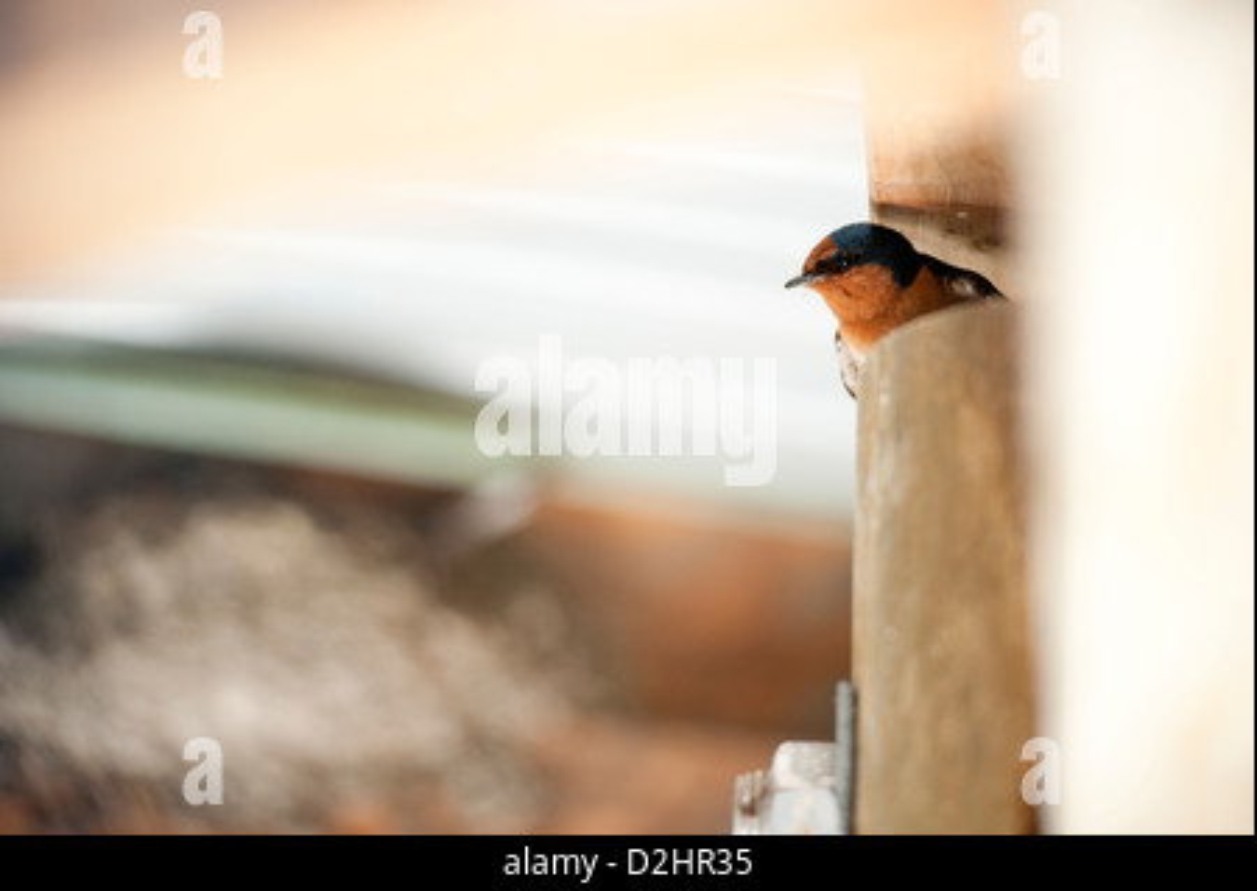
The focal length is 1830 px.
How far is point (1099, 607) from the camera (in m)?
0.34
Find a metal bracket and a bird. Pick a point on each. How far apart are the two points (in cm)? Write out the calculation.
Metal bracket: at (803, 783), depth ≈ 37.7 cm
Bird: at (881, 289), depth ≈ 51.4 cm
Gap across the image ≈ 11.9 cm
Depth gap = 51.4 - 37.7 = 13.7 cm
Distance = √(gap across the image² + depth gap²) = √(11.9² + 13.7²) = 18.1 cm
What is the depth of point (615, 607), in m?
0.69
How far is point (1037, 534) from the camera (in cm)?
34.7
